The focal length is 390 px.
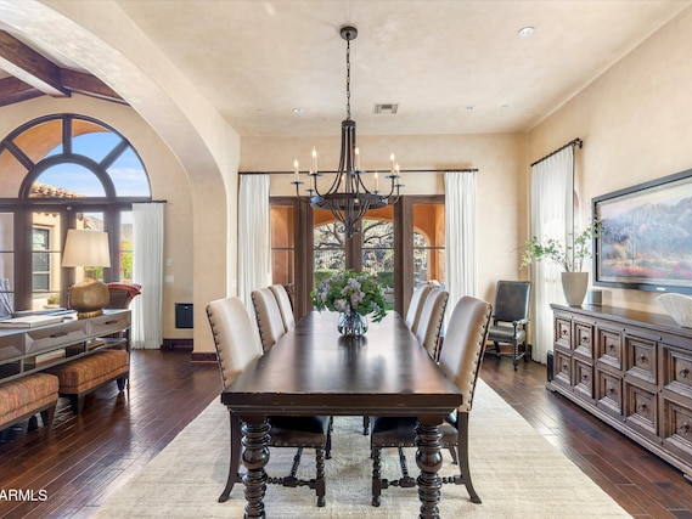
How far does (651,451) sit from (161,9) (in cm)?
449

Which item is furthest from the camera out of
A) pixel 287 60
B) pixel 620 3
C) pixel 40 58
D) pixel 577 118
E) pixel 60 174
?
pixel 60 174

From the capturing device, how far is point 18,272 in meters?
6.02

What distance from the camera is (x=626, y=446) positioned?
2666 mm

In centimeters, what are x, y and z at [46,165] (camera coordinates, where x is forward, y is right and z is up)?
(605, -460, 144)

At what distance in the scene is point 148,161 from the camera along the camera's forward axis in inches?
233

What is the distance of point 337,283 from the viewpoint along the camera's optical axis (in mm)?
2618

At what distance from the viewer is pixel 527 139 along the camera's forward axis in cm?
535

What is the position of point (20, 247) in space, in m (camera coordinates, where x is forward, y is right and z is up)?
(6.03, -5.00, 0.19)

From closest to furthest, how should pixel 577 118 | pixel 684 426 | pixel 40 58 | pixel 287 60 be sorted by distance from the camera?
pixel 684 426, pixel 287 60, pixel 577 118, pixel 40 58

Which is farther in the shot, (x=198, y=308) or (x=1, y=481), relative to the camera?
(x=198, y=308)

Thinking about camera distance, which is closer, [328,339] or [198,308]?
[328,339]

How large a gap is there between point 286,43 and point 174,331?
14.5 ft

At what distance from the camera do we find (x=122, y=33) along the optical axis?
286cm

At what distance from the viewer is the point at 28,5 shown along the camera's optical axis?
2.27 m

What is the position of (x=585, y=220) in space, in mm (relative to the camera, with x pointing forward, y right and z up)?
(4020, 2476, 402)

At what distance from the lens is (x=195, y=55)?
3.42 m

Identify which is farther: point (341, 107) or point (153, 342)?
point (153, 342)

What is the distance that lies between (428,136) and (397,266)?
6.17 ft

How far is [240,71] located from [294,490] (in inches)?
138

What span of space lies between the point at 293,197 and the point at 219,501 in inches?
163

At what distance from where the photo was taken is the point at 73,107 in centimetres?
591

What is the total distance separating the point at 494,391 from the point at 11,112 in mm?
7749
